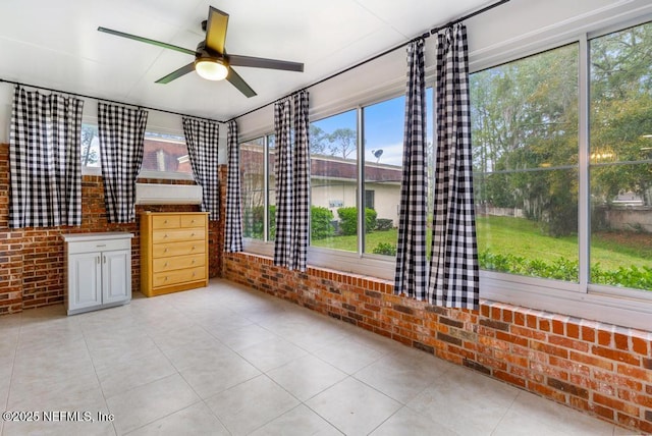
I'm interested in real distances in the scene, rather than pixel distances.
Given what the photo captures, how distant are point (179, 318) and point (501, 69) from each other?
3866 millimetres

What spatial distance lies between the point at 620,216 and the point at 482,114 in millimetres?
1143

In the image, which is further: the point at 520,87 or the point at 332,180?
the point at 332,180

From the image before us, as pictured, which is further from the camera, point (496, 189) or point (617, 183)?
point (496, 189)

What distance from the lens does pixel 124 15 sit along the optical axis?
2318mm

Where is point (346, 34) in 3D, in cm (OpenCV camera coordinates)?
(18, -156, 261)

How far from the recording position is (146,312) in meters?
3.61

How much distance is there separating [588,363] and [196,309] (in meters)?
3.66

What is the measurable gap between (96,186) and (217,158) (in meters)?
1.70

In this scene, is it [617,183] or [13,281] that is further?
[13,281]

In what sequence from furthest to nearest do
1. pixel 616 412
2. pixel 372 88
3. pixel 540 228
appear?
pixel 372 88, pixel 540 228, pixel 616 412

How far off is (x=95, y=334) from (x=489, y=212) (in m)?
3.76

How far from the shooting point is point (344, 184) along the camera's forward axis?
3500 millimetres

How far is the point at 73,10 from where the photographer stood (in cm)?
228

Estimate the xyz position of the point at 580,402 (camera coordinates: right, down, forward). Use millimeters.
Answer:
(1568, 1141, 1898)

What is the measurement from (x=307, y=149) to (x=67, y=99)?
305 cm

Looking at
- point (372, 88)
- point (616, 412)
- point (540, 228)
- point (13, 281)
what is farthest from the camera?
point (13, 281)

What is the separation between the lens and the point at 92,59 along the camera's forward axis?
9.87 feet

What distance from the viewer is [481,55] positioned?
2361 millimetres

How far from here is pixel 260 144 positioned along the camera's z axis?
4.86m

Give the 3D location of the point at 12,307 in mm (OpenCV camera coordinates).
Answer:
(-3671, 1044, 3605)

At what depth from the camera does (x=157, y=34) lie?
8.39 ft

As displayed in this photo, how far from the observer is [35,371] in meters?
2.31
